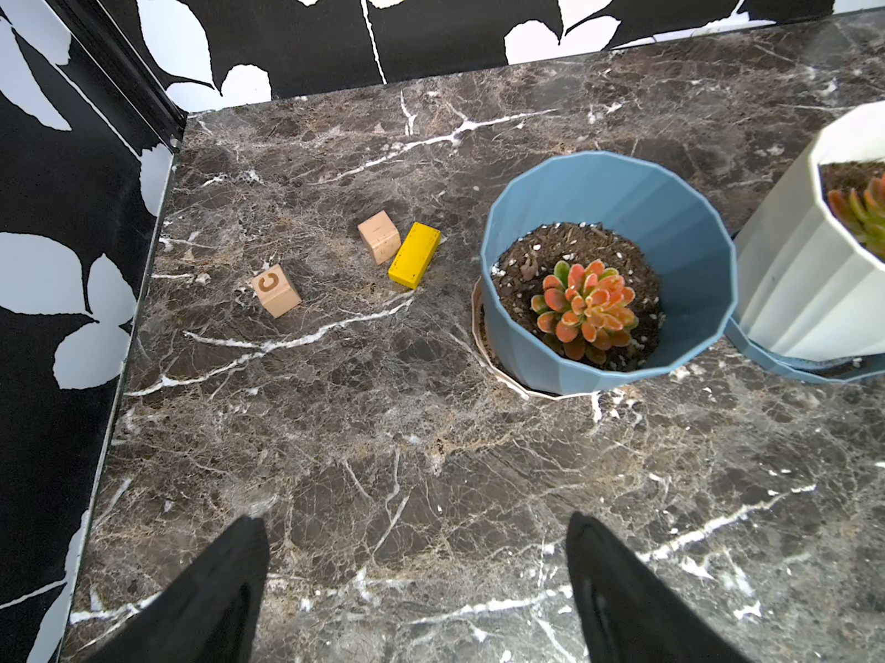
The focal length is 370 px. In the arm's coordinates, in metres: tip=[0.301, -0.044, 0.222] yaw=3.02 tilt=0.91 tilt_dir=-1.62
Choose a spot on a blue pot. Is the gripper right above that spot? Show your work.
Blue pot: pixel (614, 191)
Spot straight below the gripper: (440, 516)
Offset right in the image ≈ 0.126 m
Offset up in the image ≈ 0.187 m
Image right, in the arm's axes = (cos(yaw), sin(yaw)) = (cos(3.02), sin(3.02)) = (-0.993, 0.121)
Image up, in the arm's axes = (-sin(yaw), cos(yaw)) = (-0.121, -0.993)
Move = offset right × image right + offset up × image up = 0.126 × (-0.993, 0.121) + 0.187 × (-0.121, -0.993) = (-0.148, -0.170) m
Target = tip + move = (0.301, -0.044) + (-0.148, -0.170) = (0.153, -0.214) m
Length of the move = √((-0.148)² + (-0.170)²) = 0.225 m
Lined up (within 0.02 m)? 0.225 ≥ 0.02, so no
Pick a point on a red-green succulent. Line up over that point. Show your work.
Red-green succulent: pixel (585, 321)
Spot straight below the gripper: (440, 516)
Offset right in the image ≈ 0.095 m
Offset up in the image ≈ 0.103 m
Image right, in the arm's axes = (cos(yaw), sin(yaw)) = (cos(3.02), sin(3.02)) = (-0.993, 0.121)
Image up, in the arm's axes = (-sin(yaw), cos(yaw)) = (-0.121, -0.993)
Move = offset right × image right + offset up × image up = 0.095 × (-0.993, 0.121) + 0.103 × (-0.121, -0.993) = (-0.107, -0.091) m
Target = tip + move = (0.301, -0.044) + (-0.107, -0.091) = (0.194, -0.135) m
Length of the move = √((-0.107)² + (-0.091)²) = 0.140 m
Lined up to begin with (within 0.02 m)? 0.140 ≥ 0.02, so no
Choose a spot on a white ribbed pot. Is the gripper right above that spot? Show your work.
White ribbed pot: pixel (828, 305)
Spot straight below the gripper: (440, 516)
Offset right in the image ≈ 0.241 m
Offset up in the image ≈ 0.110 m
Image right, in the arm's axes = (cos(yaw), sin(yaw)) = (cos(3.02), sin(3.02)) = (-0.993, 0.121)
Image up, in the arm's axes = (-sin(yaw), cos(yaw)) = (-0.121, -0.993)
Move = offset right × image right + offset up × image up = 0.241 × (-0.993, 0.121) + 0.110 × (-0.121, -0.993) = (-0.253, -0.080) m
Target = tip + move = (0.301, -0.044) + (-0.253, -0.080) = (0.048, -0.124) m
Length of the move = √((-0.253)² + (-0.080)²) = 0.265 m
Lined up (within 0.02 m)? 0.265 ≥ 0.02, so no
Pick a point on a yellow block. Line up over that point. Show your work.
Yellow block: pixel (411, 261)
Spot straight below the gripper: (440, 516)
Offset right in the image ≈ -0.022 m
Offset up in the image ≈ 0.203 m
Image right, in the arm's axes = (cos(yaw), sin(yaw)) = (cos(3.02), sin(3.02)) = (-0.993, 0.121)
Image up, in the arm's axes = (-sin(yaw), cos(yaw)) = (-0.121, -0.993)
Move = offset right × image right + offset up × image up = -0.022 × (-0.993, 0.121) + 0.203 × (-0.121, -0.993) = (-0.003, -0.204) m
Target = tip + move = (0.301, -0.044) + (-0.003, -0.204) = (0.298, -0.248) m
Length of the move = √((-0.003)² + (-0.204)²) = 0.204 m
Lined up to begin with (within 0.02 m)? 0.204 ≥ 0.02, so no
